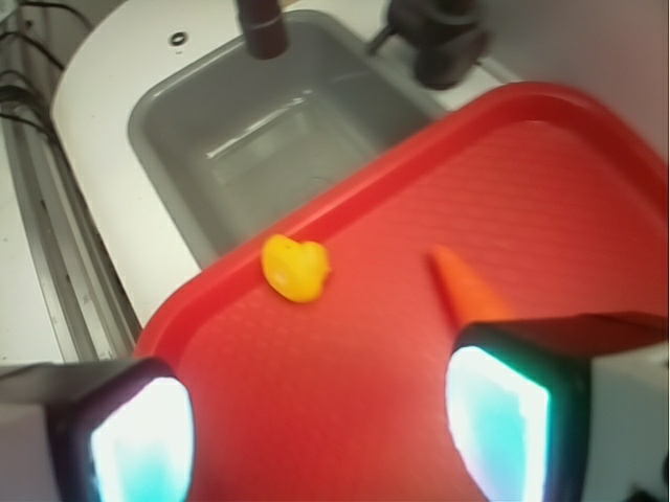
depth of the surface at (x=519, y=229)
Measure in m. 0.168
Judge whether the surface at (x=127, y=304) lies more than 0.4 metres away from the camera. No
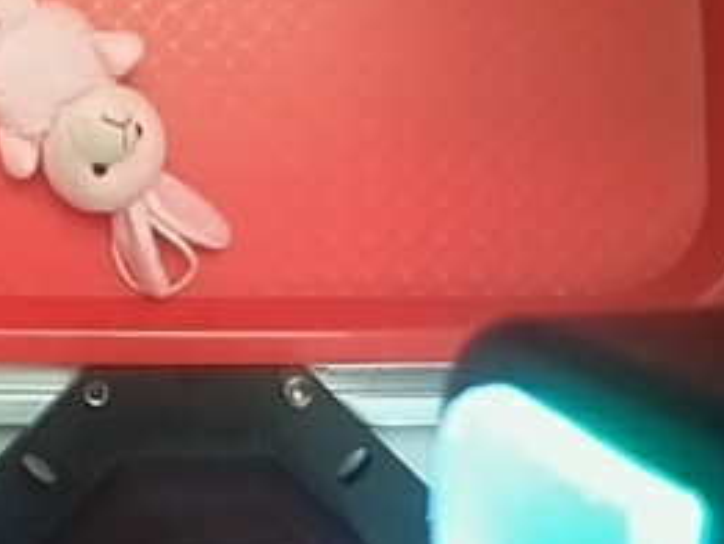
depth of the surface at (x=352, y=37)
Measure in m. 0.282
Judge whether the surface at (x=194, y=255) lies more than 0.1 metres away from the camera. Yes
